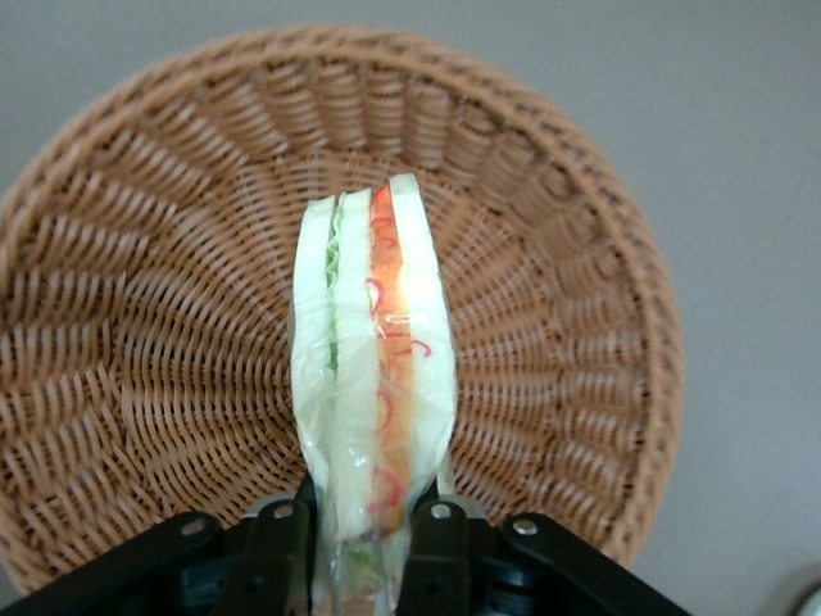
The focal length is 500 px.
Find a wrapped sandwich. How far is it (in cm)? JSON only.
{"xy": [373, 371], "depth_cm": 13.9}
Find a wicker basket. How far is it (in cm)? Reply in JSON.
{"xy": [154, 322], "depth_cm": 24.0}
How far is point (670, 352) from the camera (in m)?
0.208
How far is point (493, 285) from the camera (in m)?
0.248
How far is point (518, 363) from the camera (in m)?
0.250
